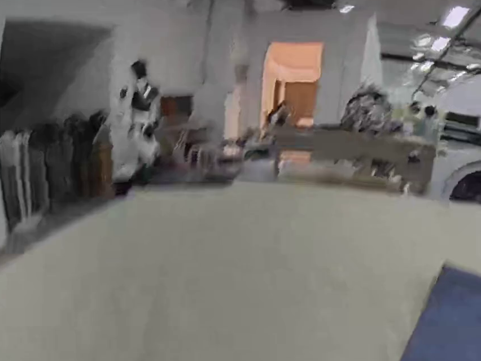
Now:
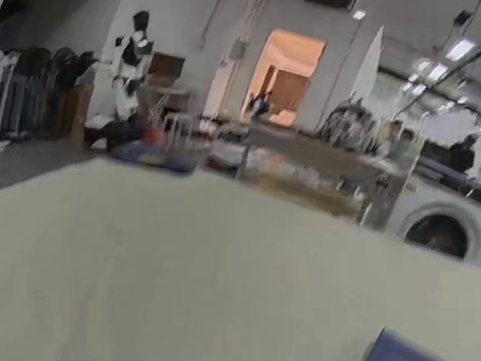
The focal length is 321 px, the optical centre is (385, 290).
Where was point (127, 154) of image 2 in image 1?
[162, 180]
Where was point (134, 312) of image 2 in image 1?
[207, 289]
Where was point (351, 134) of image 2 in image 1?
[373, 117]
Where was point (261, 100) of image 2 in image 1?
[277, 113]
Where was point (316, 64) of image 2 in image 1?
[320, 67]
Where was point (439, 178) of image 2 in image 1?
[467, 138]
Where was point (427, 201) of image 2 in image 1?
[461, 163]
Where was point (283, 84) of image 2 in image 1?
[293, 94]
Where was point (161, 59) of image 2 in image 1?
[169, 101]
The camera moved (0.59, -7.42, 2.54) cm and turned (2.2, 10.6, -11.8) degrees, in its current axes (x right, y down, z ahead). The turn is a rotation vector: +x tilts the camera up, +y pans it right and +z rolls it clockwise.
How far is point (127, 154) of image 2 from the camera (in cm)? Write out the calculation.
Match in image 1: (162, 180)
Lens distortion: too large to triangulate
Estimated depth ≈ 70.0 cm
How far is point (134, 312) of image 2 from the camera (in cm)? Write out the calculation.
Match in image 1: (207, 289)
Lens distortion: too large to triangulate
Estimated depth ≈ 32.8 cm
